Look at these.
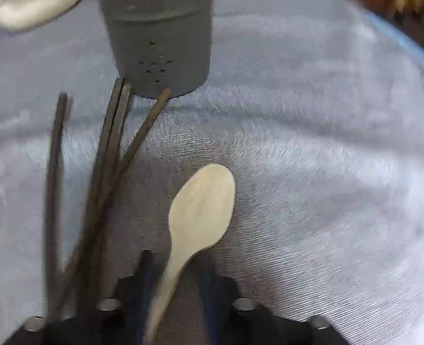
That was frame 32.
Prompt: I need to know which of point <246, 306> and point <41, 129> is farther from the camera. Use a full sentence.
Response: In terms of distance to the camera, between point <246, 306> and point <41, 129> the larger belongs to point <41, 129>.

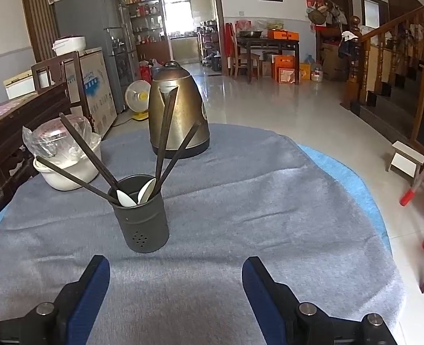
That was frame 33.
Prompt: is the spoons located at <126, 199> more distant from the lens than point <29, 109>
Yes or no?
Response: No.

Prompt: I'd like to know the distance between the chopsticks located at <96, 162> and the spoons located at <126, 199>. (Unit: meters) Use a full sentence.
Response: Measured in 3D, the distance from the chopsticks located at <96, 162> to the spoons located at <126, 199> is 0.073 m.

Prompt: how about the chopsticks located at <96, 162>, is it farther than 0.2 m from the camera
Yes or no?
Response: Yes.

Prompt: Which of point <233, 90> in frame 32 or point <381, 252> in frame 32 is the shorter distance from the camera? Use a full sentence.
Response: Weighing point <233, 90> in frame 32 against point <381, 252> in frame 32 for camera distance, the nearer is point <381, 252> in frame 32.

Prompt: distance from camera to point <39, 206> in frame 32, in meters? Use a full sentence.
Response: The distance between the lens and point <39, 206> in frame 32 is 0.109 m.

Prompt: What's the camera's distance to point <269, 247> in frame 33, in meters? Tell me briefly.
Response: Point <269, 247> in frame 33 is at a depth of 0.367 m.

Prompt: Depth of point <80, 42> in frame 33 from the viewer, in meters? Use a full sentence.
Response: The estimated depth of point <80, 42> in frame 33 from the camera is 1.861 m.

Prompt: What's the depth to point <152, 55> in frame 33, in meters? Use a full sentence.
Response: The z-distance from the camera to point <152, 55> in frame 33 is 3.959 m.

